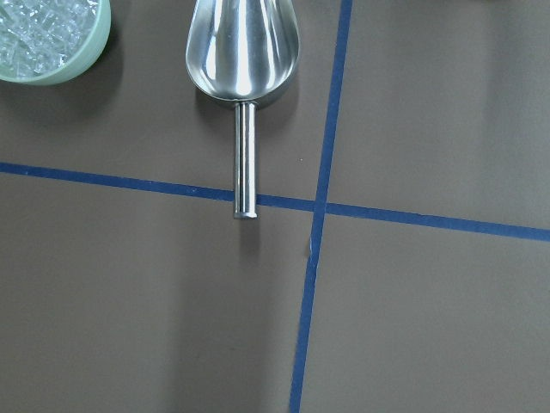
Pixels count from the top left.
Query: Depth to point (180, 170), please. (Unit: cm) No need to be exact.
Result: The range from the camera to point (180, 170) is 37 cm.
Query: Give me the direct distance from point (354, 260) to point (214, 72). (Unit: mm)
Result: Point (214, 72) lies at a distance from point (354, 260) of about 207 mm.
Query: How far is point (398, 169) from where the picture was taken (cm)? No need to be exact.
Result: In camera coordinates, point (398, 169) has a depth of 36 cm.
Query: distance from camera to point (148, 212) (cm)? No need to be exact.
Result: Along the camera's viewing axis, point (148, 212) is 38 cm out.
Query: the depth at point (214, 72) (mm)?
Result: Point (214, 72) lies at roughly 347 mm from the camera.
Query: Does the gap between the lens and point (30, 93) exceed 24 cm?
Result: yes
